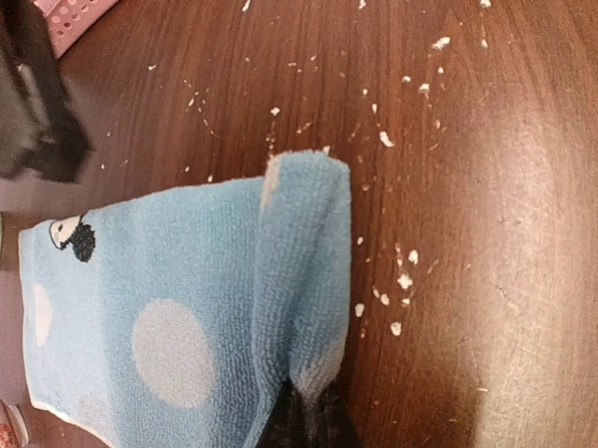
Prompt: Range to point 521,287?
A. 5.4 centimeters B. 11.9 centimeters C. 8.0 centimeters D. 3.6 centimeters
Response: C

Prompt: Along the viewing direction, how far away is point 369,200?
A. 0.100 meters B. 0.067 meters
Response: A

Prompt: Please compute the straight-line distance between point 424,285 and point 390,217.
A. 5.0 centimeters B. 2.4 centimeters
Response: B

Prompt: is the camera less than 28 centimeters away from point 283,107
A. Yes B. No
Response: A

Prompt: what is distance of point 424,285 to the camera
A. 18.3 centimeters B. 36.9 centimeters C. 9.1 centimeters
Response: C

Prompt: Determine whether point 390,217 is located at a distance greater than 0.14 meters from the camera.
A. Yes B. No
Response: B

